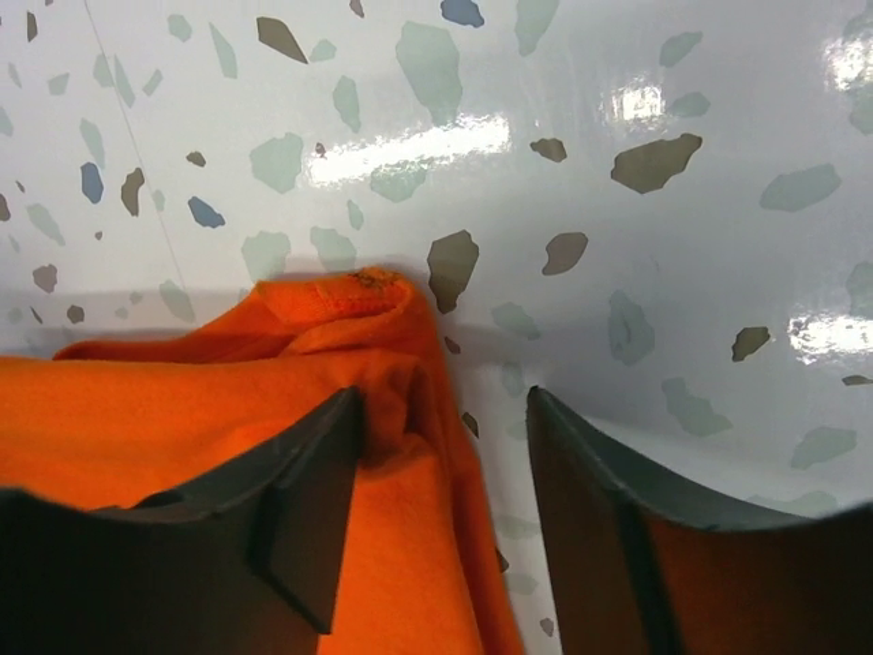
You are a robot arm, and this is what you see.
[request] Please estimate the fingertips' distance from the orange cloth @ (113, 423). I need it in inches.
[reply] around 4.6 in
